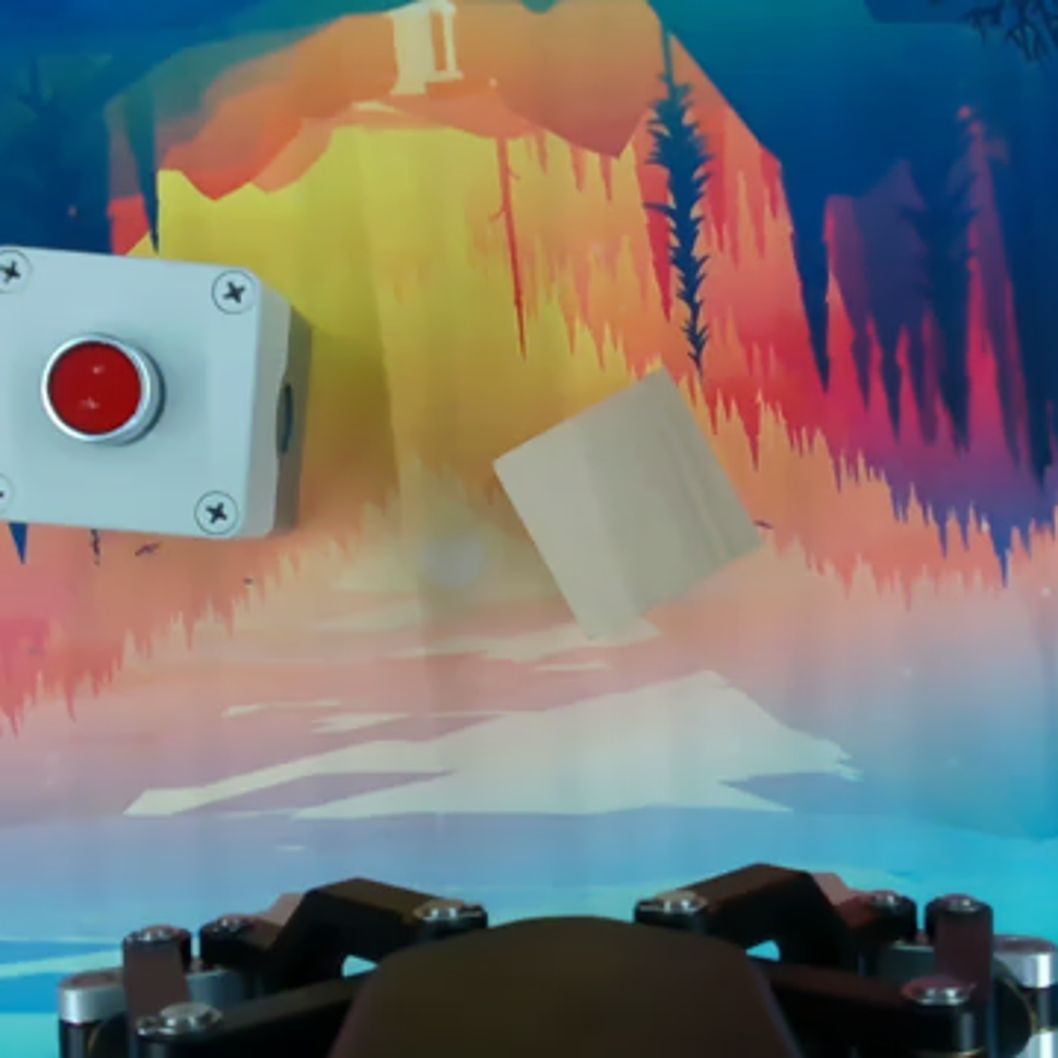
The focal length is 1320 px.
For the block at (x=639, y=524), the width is 5.9 centimetres.
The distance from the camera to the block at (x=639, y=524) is 38.8 centimetres.
